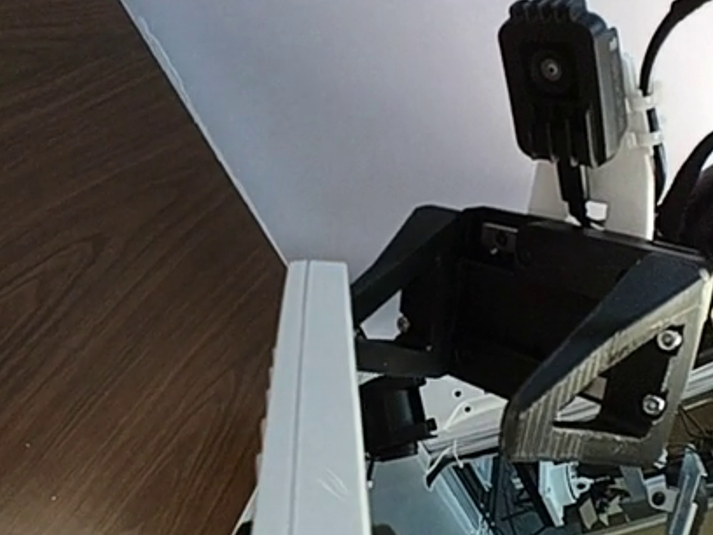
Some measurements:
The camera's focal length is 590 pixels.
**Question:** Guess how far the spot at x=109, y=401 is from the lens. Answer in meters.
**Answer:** 0.433

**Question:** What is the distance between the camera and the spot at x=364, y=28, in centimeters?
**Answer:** 64.3

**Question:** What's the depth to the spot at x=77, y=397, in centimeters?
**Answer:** 40.7

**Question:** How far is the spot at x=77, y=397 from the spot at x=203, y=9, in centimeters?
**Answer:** 49.6

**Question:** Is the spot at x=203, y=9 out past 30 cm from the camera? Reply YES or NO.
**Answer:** YES

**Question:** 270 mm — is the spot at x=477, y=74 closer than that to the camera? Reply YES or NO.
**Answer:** NO

